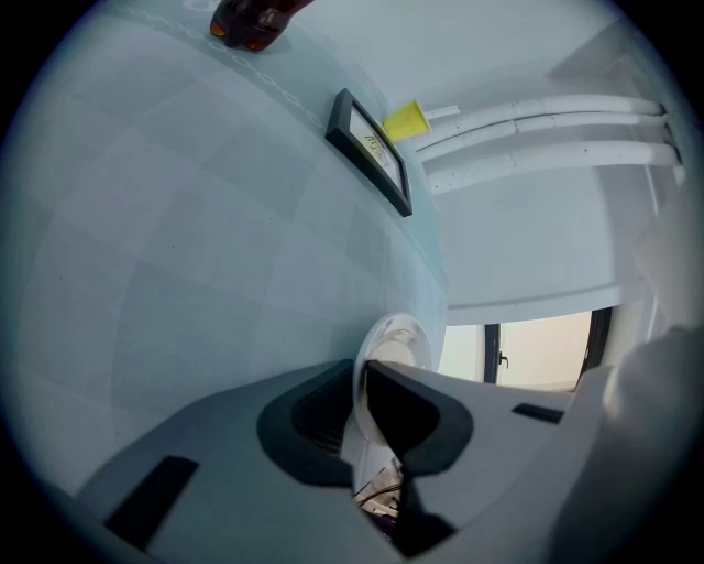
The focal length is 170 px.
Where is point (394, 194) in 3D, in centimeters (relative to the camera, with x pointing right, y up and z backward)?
(5.0, 10.7, -18.5)

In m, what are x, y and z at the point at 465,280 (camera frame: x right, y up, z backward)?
(0.539, 0.013, -0.708)

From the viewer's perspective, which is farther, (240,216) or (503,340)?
(503,340)

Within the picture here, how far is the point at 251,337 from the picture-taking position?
6.4cm

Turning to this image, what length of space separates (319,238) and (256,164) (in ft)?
0.18

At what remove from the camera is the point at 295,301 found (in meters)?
0.08

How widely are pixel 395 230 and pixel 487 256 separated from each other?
27.38 inches

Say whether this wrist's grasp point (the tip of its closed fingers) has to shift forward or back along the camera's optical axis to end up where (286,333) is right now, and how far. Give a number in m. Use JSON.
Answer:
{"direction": "back", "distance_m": 0.033}

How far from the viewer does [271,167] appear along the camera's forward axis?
0.08m

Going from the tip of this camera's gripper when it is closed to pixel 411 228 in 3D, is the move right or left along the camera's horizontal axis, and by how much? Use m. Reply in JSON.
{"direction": "right", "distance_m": 0.086}

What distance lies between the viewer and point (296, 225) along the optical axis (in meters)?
0.09

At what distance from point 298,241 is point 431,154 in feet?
2.21

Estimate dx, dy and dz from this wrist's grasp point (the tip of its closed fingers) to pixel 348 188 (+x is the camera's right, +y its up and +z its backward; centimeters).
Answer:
(-1.2, 13.4, -2.1)

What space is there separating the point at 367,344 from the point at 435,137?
2.335 ft

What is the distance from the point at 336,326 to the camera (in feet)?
0.34

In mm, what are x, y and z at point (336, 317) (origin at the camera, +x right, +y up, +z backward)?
(-11, -22, -104)

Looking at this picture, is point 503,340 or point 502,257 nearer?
point 502,257

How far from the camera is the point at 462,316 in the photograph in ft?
2.44

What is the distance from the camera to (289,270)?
0.08 m

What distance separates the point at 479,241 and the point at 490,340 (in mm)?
745

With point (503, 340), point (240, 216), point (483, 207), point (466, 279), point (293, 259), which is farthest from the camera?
point (503, 340)

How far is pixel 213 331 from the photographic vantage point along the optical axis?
0.172 ft

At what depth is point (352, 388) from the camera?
0.10 meters

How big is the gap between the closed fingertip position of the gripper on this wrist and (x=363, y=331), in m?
0.03

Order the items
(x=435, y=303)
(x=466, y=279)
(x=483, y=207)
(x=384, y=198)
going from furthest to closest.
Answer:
(x=466, y=279) → (x=483, y=207) → (x=435, y=303) → (x=384, y=198)

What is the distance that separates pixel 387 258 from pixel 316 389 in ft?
0.45
